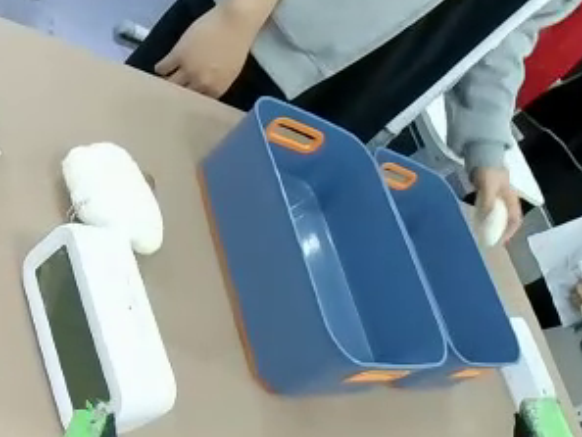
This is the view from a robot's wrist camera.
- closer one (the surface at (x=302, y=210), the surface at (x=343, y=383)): The surface at (x=343, y=383)
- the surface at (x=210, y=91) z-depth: 80.1 centimeters
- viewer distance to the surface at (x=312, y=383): 59.7 centimeters
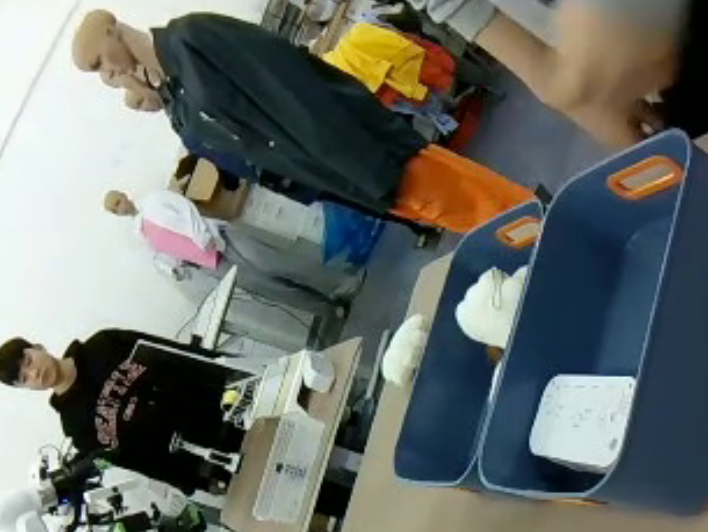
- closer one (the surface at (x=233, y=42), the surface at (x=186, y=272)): The surface at (x=233, y=42)
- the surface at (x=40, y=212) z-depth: 534.8 centimeters
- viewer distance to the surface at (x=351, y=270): 592.9 centimeters
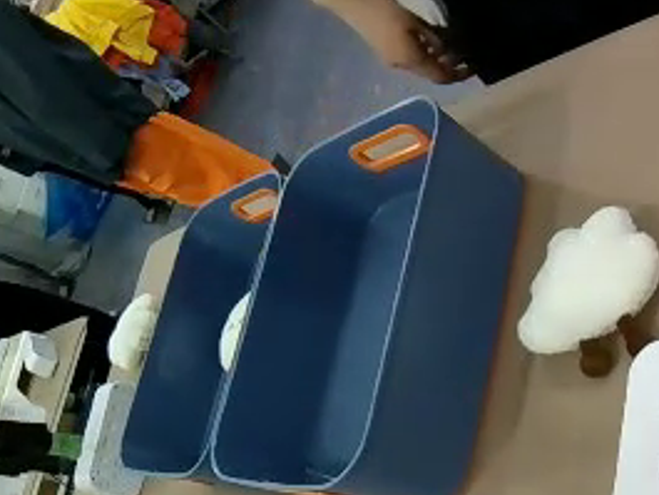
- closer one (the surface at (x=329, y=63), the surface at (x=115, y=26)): The surface at (x=329, y=63)
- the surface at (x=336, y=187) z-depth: 75.3 centimeters
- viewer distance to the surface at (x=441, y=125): 59.1 centimeters
